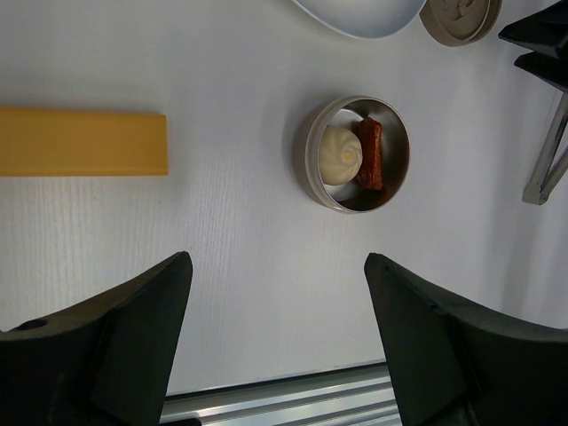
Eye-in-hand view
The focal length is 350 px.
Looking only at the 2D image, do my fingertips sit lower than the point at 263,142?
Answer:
yes
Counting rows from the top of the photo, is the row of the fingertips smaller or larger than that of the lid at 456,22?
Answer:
larger
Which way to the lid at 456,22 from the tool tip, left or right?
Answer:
right
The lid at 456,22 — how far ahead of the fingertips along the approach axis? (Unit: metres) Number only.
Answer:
0.358
